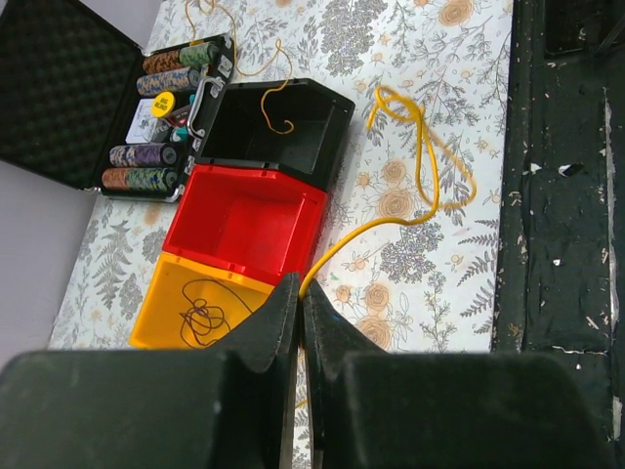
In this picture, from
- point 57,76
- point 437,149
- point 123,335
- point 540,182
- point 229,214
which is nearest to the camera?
point 540,182

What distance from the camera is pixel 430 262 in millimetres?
396

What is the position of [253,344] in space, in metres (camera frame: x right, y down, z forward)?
(-0.011, 0.023, 0.081)

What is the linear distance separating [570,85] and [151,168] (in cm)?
56.5

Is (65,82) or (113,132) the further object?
(113,132)

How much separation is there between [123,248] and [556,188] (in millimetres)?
622

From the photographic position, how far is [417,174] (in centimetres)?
42.9

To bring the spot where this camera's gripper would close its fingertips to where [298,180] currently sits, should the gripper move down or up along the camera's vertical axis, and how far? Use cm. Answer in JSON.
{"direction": "up", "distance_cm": 8.4}

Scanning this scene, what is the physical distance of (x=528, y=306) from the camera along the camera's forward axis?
347 millimetres

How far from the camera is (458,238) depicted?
0.39 metres

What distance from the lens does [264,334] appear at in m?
0.09

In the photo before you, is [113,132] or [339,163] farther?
[113,132]

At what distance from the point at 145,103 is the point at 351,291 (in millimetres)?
533

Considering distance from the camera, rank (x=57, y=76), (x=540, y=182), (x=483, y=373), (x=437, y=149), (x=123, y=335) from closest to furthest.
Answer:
(x=483, y=373) < (x=540, y=182) < (x=437, y=149) < (x=123, y=335) < (x=57, y=76)

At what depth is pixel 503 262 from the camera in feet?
1.20

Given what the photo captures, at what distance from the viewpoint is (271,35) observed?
62.5cm

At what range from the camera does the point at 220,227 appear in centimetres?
54.1

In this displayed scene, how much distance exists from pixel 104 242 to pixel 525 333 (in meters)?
0.66

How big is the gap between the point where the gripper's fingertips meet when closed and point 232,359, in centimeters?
11.6

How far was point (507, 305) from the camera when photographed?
0.35m

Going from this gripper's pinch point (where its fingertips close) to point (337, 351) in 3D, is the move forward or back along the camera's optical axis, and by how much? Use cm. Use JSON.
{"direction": "back", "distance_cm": 7.2}

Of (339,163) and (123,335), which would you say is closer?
(339,163)

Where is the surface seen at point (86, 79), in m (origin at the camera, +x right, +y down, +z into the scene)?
(-0.383, -0.277, 0.664)

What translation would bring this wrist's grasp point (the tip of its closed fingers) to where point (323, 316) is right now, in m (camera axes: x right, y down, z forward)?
(0.006, 0.002, -0.050)

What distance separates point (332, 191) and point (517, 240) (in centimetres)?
21.3

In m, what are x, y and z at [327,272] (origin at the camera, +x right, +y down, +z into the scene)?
(0.027, 0.040, 0.449)

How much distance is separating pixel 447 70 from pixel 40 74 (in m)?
0.62
